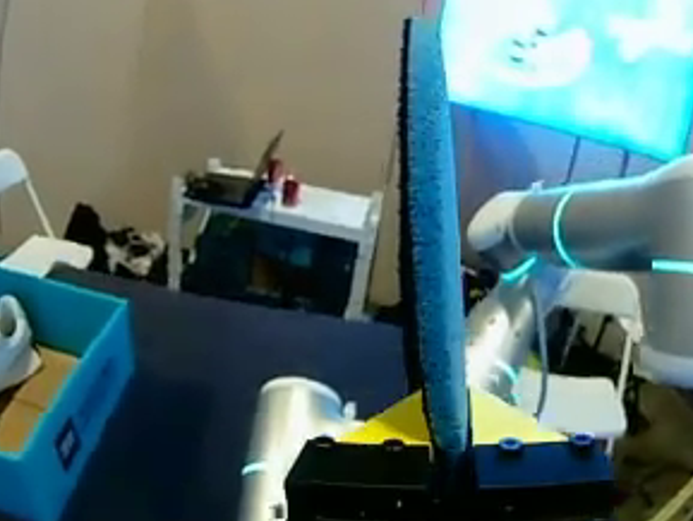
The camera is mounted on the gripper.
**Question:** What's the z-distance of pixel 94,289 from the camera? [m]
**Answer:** 1.028 metres

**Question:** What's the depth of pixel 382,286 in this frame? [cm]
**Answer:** 246.0 centimetres

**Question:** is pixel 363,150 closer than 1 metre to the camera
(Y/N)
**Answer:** N

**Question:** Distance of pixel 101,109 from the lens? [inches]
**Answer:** 95.0 inches

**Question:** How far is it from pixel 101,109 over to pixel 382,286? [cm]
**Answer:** 175.0 centimetres

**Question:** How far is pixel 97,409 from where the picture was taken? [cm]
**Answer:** 65.4 centimetres

